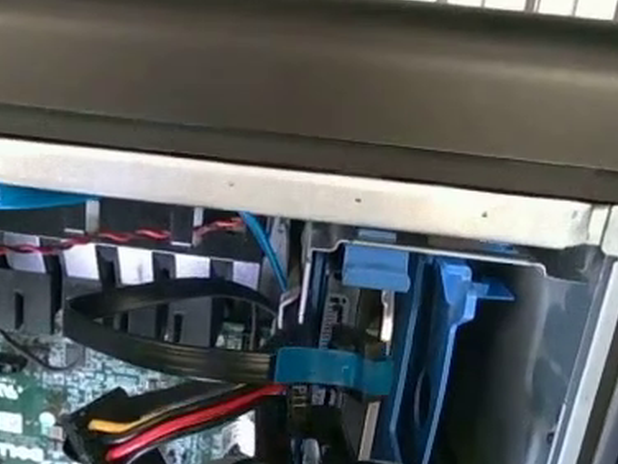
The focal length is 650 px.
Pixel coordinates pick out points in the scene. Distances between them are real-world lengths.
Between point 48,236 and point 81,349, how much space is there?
12.0 cm

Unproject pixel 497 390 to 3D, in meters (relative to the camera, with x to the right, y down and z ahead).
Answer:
(0.063, 0.053, 0.222)

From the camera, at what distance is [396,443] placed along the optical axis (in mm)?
214

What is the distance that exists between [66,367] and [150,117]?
226 mm

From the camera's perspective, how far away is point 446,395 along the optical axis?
0.206 meters

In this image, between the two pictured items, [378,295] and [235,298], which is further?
[235,298]

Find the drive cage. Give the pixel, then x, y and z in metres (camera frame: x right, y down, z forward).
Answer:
(546, 338), at (0.070, 0.032, 0.198)

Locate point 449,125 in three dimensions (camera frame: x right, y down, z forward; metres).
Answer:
(0.030, -0.023, 0.141)

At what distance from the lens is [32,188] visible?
0.154 m

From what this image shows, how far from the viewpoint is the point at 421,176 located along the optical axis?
5.74 inches

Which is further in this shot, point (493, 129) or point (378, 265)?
point (378, 265)

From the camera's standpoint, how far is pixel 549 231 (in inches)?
5.86

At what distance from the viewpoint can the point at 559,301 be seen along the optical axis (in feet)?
0.631

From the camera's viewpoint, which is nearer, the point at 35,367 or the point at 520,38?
the point at 520,38

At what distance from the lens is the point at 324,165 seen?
0.145 meters

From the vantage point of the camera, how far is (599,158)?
0.469ft

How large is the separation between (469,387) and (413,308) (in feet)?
0.160

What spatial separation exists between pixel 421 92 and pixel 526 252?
55 mm
